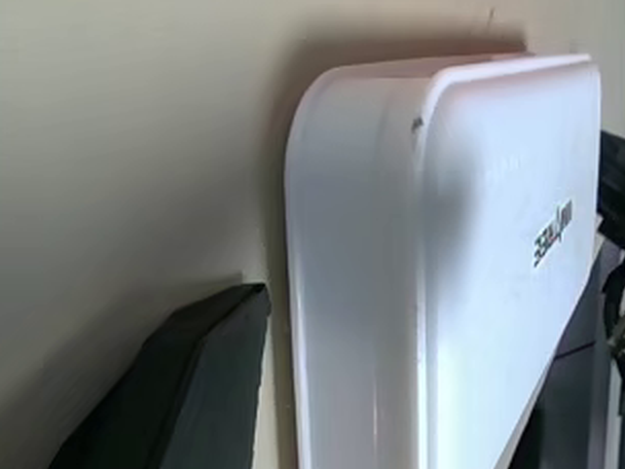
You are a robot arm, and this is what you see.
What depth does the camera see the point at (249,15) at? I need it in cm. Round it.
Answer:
13 centimetres
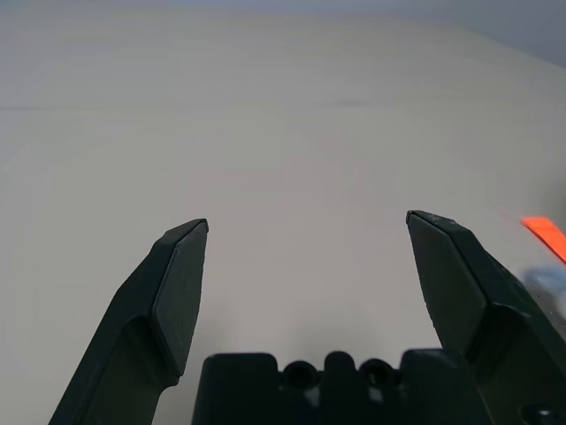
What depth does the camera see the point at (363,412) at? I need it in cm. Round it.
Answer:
6 centimetres
